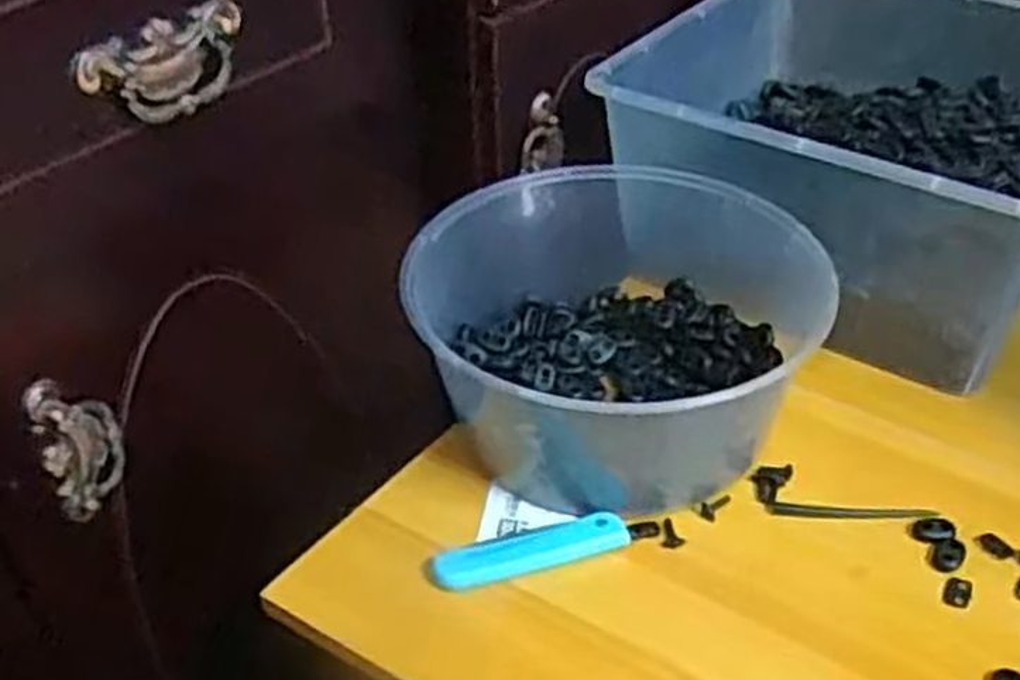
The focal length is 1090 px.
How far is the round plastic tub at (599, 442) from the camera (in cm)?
62.1
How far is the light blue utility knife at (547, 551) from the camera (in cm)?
55.9
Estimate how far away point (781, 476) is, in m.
0.59
